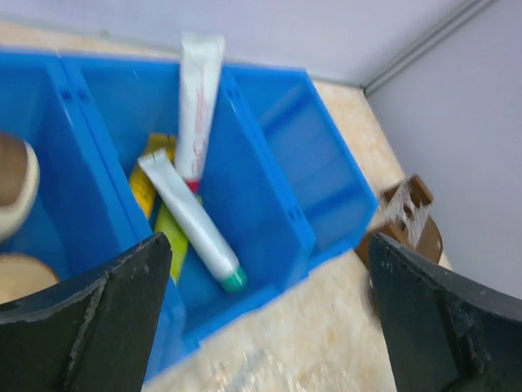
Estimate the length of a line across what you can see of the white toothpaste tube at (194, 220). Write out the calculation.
Physical size ≈ 2.8 cm
Endpoints: (182, 229), (205, 213)
Size in pixels = √((205 − 182)² + (229 − 213)²) = 28 px
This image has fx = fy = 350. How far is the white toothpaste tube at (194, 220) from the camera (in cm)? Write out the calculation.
Distance from the camera = focal length × physical size / size in pixels = 350 × 2.8 / 28 = 35.0 cm
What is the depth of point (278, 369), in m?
0.382
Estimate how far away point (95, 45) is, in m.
0.408
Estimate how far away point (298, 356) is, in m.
0.406
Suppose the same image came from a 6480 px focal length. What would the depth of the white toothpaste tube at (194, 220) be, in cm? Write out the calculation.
Distance from the camera = focal length × physical size / size in pixels = 6480 × 2.8 / 28 = 648.0 cm
